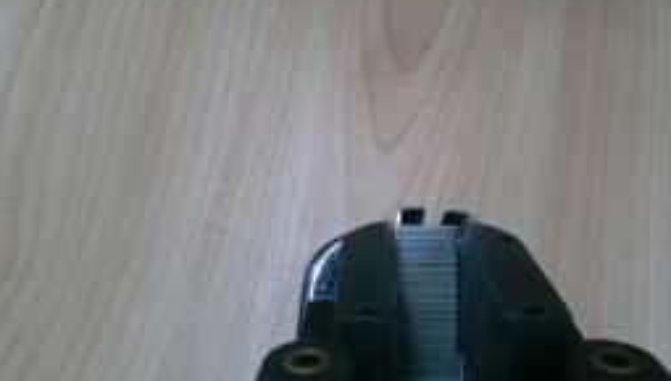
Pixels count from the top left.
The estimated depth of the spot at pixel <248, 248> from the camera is 15.4 cm.
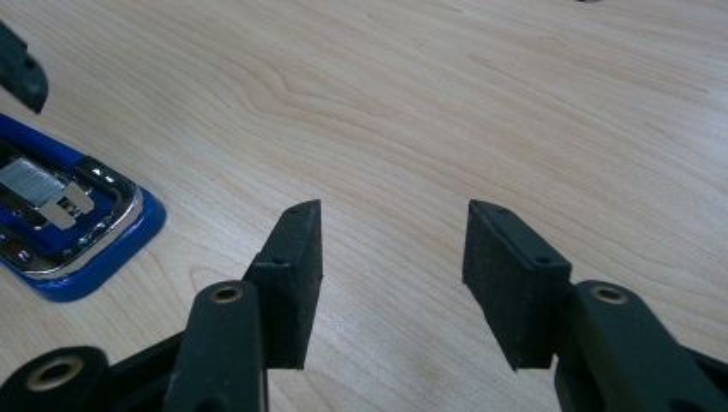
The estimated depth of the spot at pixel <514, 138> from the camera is 21.1 cm.
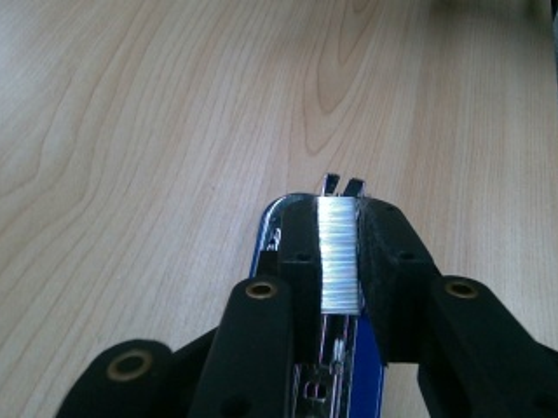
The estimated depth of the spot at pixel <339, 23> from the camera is 23.3 cm.
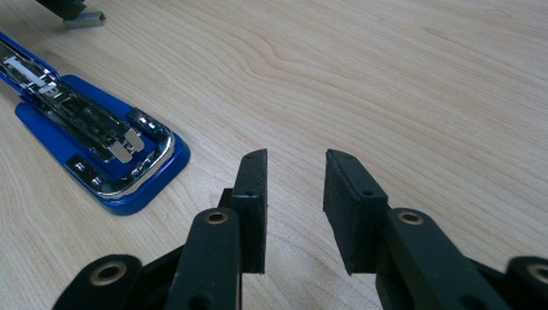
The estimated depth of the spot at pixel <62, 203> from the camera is 16.4 cm.
